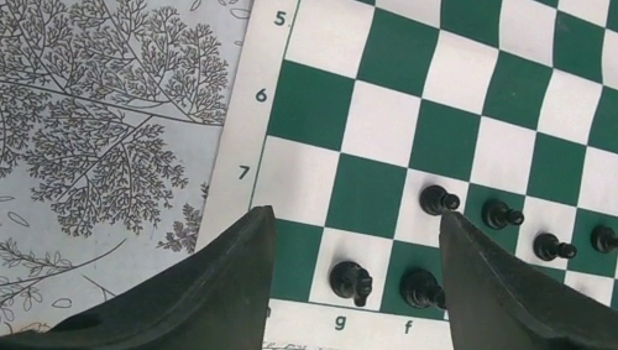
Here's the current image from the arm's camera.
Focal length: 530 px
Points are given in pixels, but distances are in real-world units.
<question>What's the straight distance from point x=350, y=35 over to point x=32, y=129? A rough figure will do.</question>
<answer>approximately 15 centimeters</answer>
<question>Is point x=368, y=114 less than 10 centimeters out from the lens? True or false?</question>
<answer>false</answer>
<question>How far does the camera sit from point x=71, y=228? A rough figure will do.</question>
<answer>approximately 23 centimeters</answer>
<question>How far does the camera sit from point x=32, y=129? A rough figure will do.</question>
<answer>approximately 23 centimeters</answer>
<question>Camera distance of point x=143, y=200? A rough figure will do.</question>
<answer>approximately 24 centimeters</answer>
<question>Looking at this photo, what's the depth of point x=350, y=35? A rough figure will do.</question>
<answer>approximately 26 centimeters</answer>
